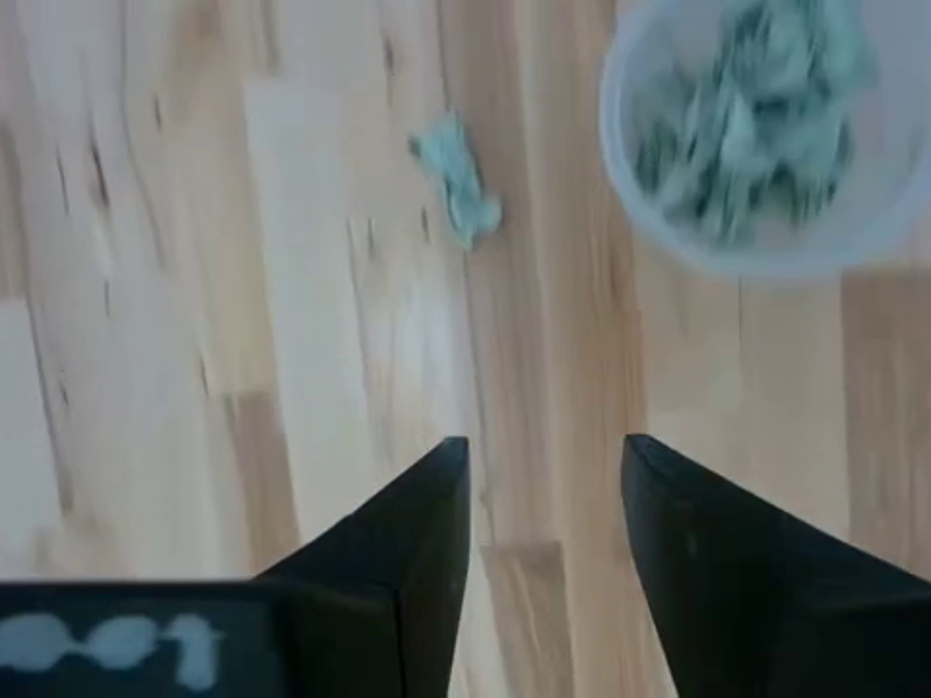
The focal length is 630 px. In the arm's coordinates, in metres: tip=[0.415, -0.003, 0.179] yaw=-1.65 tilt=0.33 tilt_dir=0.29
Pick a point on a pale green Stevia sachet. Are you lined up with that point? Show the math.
Pale green Stevia sachet: pixel (743, 125)
Going straight down, the gripper lands at: (566, 379)
Gap right in the image ~ 0.059 m
Gap up in the image ~ 0.090 m
Image right, in the arm's axes = (cos(yaw), sin(yaw)) = (cos(-1.65), sin(-1.65)) = (-0.079, -0.997)
Image up, in the arm's axes = (-sin(yaw), cos(yaw)) = (0.997, -0.079)
Move = gap right * image right + gap up * image up = 0.059 * (-0.079, -0.997) + 0.090 * (0.997, -0.079) = (0.085, -0.066) m
New position = tip + move = (0.415, -0.003) + (0.085, -0.066) = (0.500, -0.069) m
Distance to move = sqrt(0.085**2 + (-0.066)**2) = 0.108 m
Lined up (within 0.02 m)? 0.108 >= 0.02, so no
